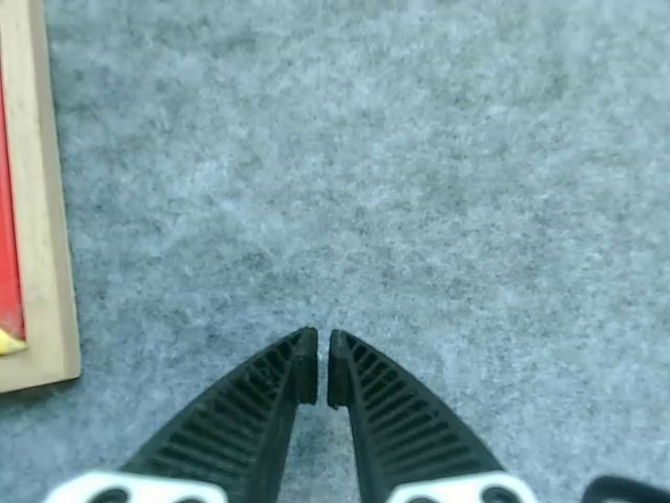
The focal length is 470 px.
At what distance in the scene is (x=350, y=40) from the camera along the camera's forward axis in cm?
14.5

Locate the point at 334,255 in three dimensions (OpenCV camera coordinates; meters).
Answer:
(-0.004, 0.001, 0.136)

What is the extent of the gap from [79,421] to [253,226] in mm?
72

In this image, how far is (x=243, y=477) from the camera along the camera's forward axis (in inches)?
3.10

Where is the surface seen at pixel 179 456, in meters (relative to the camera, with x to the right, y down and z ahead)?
(-0.030, 0.036, 0.084)

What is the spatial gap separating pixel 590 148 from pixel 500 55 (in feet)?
0.128

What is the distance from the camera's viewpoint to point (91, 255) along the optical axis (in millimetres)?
137

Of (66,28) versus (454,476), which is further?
(66,28)

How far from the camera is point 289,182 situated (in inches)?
5.44

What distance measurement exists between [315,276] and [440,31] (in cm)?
8.4

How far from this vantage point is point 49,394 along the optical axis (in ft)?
0.431

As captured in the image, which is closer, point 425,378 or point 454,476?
point 454,476

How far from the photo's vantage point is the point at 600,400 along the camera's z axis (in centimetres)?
13.1

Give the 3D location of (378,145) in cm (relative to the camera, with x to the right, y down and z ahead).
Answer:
(0.9, -3.2, 14.0)

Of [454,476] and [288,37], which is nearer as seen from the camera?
[454,476]

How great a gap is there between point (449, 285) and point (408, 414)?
5.1 cm

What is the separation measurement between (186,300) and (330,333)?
1.64 inches

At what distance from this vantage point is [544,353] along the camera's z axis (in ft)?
0.437

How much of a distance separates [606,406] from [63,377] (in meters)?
0.147

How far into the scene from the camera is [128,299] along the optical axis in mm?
134

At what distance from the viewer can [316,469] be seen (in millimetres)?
129
